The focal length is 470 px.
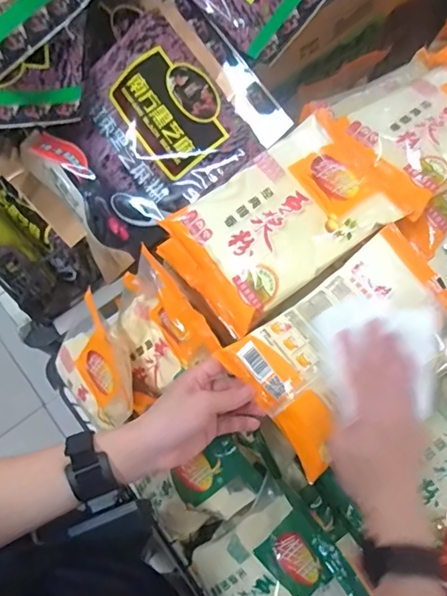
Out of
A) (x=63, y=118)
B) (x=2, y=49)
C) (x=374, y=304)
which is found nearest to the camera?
(x=374, y=304)

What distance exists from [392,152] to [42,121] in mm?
422

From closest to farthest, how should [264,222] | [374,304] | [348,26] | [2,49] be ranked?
[374,304], [264,222], [2,49], [348,26]

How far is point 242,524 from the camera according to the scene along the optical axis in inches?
20.21

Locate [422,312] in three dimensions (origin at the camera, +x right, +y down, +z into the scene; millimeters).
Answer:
(199, 16, 454)

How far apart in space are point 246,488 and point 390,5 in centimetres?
80.8

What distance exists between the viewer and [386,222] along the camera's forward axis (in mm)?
509

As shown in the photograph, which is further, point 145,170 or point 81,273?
point 81,273

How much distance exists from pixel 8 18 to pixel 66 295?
415mm

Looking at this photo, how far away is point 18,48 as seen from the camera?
22.50 inches

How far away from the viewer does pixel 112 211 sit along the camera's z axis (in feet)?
2.154

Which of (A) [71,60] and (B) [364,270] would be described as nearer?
(B) [364,270]

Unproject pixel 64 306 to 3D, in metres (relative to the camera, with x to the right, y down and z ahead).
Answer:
(-0.274, 0.020, 0.866)

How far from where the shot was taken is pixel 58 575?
47.2 centimetres

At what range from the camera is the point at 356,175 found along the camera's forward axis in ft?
1.726

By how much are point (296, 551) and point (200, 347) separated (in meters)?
0.254

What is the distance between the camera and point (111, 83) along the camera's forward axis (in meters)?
0.657

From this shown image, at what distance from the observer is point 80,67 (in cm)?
63.6

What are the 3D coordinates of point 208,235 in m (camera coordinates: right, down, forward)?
(-0.014, -0.065, 0.524)

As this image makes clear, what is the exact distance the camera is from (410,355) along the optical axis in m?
0.441

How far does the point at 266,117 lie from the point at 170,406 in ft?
1.306

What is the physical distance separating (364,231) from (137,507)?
35.8 centimetres
